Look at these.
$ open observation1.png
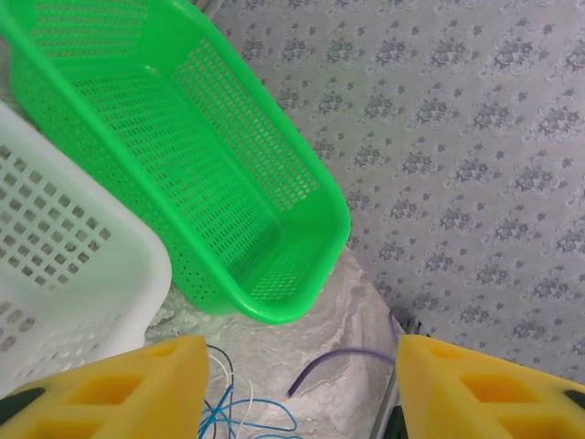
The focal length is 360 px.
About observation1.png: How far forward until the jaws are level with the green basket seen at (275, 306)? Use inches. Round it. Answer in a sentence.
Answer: Moving straight along its axis, the tool tip reaches the level of the green basket seen at (275, 306) after 7 inches.
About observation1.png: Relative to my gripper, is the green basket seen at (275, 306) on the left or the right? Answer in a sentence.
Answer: In the photo, the green basket seen at (275, 306) is found to the left of the gripper.
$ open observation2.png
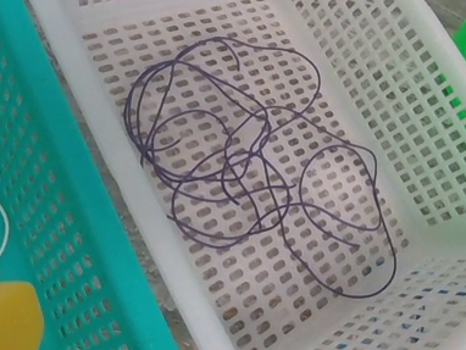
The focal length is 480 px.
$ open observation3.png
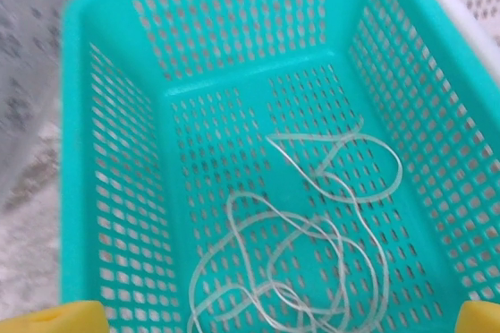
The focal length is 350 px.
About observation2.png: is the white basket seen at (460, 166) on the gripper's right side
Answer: Yes
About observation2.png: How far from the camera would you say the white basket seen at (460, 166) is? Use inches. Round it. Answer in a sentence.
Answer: Looking through the camera, the white basket seen at (460, 166) is about 14 inches away.
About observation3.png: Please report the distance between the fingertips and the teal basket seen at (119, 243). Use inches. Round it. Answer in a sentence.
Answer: From the end effector fingertips to the teal basket seen at (119, 243) it is 6 inches.
